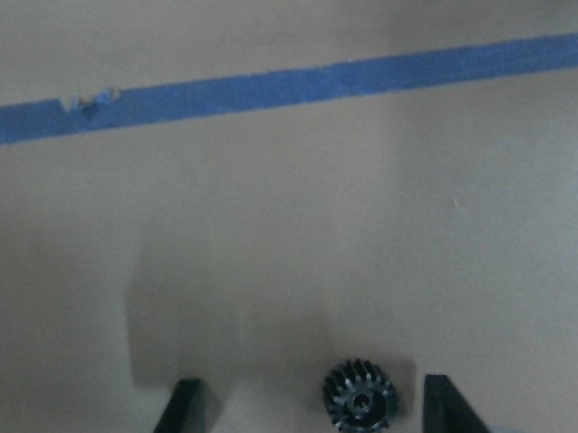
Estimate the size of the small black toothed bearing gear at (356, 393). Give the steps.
True size: about 2.4 cm
Edges: (342, 364), (376, 432)
Size in the image = sqrt((376 - 342)^2 + (432 - 364)^2) = 76 px
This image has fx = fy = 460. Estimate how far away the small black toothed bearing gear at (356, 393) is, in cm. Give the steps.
Depth = focal length * true size / size in the image = 460 * 2.4 / 76 = 14.5 cm
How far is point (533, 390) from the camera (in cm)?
15.8
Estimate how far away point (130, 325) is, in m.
0.141
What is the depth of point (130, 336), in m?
0.142
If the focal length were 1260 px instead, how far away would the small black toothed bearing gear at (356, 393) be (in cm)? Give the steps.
Depth = focal length * true size / size in the image = 1260 * 2.4 / 76 = 39.8 cm
